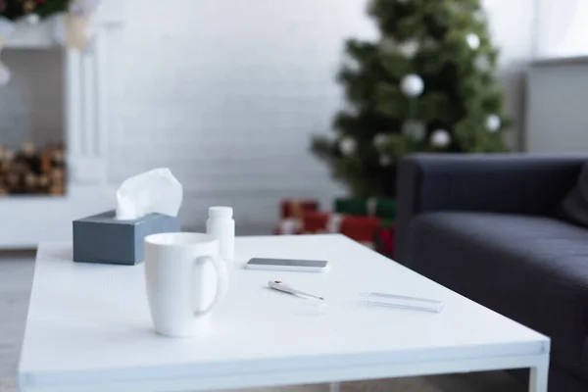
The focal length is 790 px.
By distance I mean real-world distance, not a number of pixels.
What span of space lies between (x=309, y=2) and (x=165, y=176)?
264 centimetres

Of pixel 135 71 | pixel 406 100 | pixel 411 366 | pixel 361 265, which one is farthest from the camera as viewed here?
pixel 135 71

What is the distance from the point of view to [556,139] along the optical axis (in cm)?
375

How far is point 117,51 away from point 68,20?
58 centimetres

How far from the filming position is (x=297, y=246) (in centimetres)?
164

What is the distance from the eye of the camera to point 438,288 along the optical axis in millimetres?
1287

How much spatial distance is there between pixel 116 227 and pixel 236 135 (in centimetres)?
261

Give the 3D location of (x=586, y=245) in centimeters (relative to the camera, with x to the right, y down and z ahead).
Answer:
(68, 11, 183)

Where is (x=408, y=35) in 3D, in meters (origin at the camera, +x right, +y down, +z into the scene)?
(0.48, -0.67, 3.31)

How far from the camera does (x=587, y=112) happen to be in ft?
11.4

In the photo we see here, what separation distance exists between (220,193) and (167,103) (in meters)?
0.53

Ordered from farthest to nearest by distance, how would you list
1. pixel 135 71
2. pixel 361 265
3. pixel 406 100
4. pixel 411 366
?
pixel 135 71, pixel 406 100, pixel 361 265, pixel 411 366

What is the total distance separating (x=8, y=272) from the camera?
3.09 meters

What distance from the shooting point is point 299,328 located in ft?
3.43

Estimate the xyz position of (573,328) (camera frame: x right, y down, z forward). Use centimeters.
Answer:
(52, 25, 147)

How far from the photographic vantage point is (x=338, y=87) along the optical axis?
4.07 meters

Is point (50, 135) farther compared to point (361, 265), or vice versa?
point (50, 135)

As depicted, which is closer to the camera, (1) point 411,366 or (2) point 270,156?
(1) point 411,366

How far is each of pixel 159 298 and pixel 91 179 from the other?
8.30ft

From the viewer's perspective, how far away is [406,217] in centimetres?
245

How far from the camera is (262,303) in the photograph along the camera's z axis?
1.18 meters

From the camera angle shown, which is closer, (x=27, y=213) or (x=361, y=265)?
(x=361, y=265)

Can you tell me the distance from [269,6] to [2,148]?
1.47 metres
